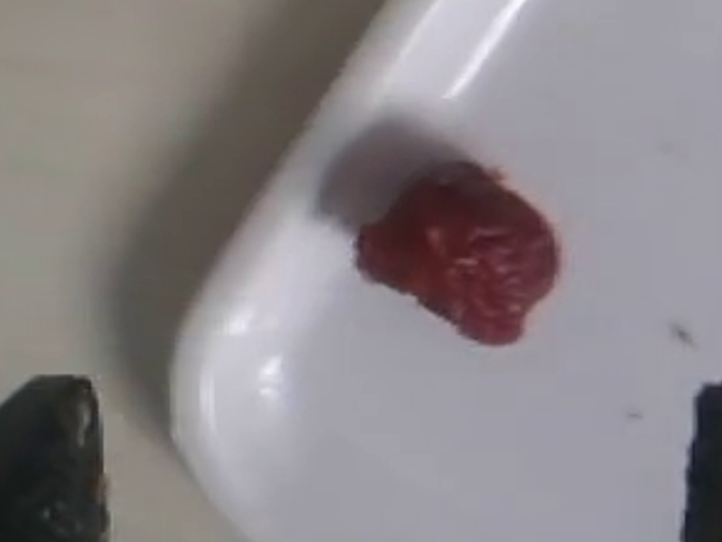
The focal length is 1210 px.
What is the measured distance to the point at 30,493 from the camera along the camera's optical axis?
10.0 cm

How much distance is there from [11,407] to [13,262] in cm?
10.5

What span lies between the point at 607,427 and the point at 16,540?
0.125 metres

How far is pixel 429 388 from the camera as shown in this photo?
8.11 inches

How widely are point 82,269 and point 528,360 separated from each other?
0.076m

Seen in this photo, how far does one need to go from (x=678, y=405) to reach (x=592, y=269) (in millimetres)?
27

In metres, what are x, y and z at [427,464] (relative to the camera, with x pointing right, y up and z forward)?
(0.011, -0.032, 0.210)

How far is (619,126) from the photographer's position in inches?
7.36

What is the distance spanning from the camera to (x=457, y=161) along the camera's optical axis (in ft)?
0.622

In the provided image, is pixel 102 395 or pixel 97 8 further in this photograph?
pixel 102 395

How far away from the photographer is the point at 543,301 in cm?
19.8

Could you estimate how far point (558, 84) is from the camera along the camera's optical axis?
186mm

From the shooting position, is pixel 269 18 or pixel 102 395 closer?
pixel 269 18

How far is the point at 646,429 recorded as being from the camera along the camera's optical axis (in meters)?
0.203

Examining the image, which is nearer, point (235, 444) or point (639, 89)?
point (639, 89)

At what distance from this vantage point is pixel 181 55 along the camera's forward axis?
194 millimetres

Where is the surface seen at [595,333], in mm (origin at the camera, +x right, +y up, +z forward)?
(38, -10, 199)

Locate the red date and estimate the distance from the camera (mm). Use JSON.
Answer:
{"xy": [457, 247], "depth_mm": 174}
